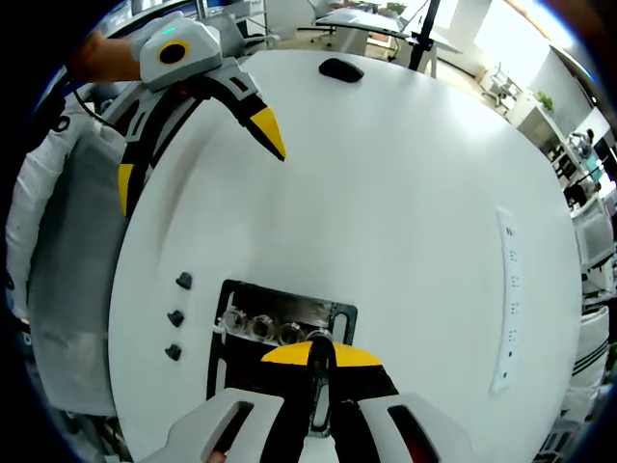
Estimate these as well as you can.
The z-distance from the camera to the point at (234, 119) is 267 mm.
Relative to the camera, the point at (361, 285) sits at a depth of 203 mm.
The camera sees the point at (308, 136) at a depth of 258 mm.
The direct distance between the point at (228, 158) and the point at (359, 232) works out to 199 mm.
